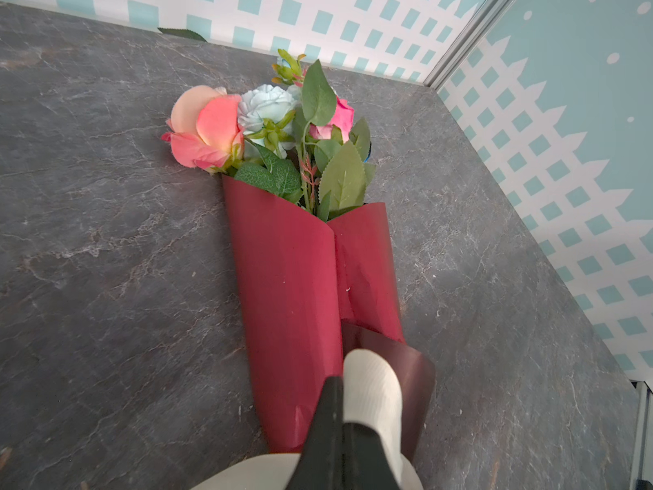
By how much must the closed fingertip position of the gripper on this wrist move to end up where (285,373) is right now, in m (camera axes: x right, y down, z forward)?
(-0.031, 0.027, 0.081)

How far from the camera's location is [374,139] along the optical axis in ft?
1.396

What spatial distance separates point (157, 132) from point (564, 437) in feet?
1.851

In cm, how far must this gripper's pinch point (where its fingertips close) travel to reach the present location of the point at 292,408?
8.8

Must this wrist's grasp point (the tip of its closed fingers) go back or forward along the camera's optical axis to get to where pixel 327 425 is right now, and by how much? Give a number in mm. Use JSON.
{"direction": "back", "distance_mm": 23}

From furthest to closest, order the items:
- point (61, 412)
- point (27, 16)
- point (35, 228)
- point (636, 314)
1. point (636, 314)
2. point (27, 16)
3. point (35, 228)
4. point (61, 412)

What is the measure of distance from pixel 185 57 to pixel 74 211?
20.9 centimetres

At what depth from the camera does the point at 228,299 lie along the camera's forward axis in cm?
22.8

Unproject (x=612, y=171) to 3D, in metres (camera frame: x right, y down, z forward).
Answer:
(0.516, -0.124, 0.457)

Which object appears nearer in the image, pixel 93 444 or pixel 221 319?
pixel 93 444

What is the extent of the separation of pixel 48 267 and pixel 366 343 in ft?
0.693

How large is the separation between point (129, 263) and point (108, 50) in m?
0.213

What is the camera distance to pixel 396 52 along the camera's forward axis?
21.79 inches

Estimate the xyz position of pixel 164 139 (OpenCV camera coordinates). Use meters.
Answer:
(-0.138, -0.085, 0.242)

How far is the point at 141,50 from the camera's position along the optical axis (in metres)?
0.295

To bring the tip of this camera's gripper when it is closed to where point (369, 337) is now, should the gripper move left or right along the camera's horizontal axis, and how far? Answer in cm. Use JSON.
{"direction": "right", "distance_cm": 2.4}

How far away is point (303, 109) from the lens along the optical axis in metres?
0.256

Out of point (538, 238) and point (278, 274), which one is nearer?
point (278, 274)

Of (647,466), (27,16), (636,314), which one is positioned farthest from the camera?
(636,314)

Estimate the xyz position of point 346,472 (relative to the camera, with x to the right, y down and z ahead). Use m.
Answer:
(0.005, 0.046, 0.061)

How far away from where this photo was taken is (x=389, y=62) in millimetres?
566

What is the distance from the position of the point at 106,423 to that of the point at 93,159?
180 mm

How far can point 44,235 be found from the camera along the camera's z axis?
195mm

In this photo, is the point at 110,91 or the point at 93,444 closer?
the point at 93,444

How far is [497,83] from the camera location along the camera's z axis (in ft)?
1.876

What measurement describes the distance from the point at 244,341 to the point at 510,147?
2.148 ft

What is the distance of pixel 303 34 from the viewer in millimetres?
436
